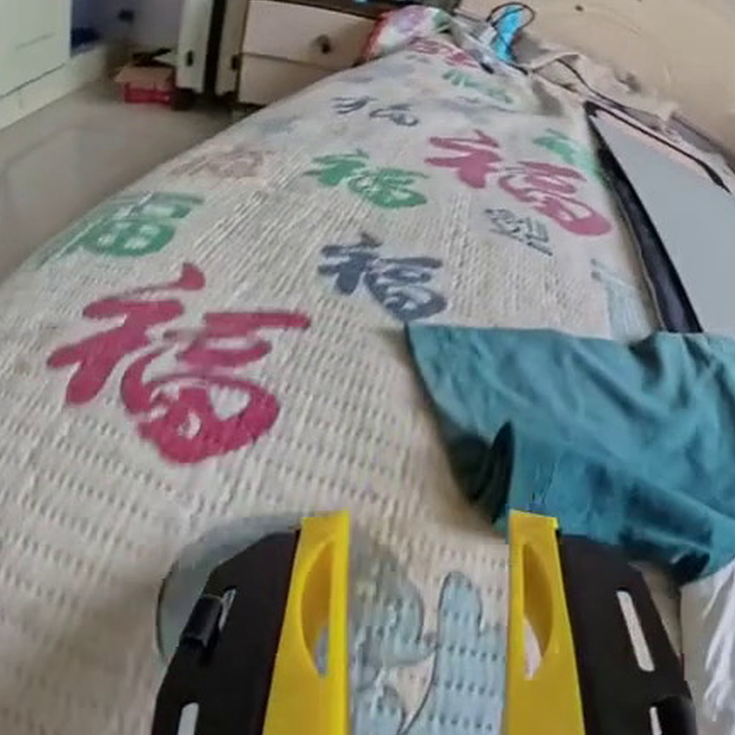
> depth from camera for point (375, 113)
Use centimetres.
141.5 centimetres
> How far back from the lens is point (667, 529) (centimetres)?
48.2 centimetres
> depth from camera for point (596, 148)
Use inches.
73.9 inches
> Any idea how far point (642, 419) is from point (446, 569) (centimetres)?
40.9 centimetres
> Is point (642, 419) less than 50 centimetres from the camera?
no
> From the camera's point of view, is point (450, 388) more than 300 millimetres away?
yes
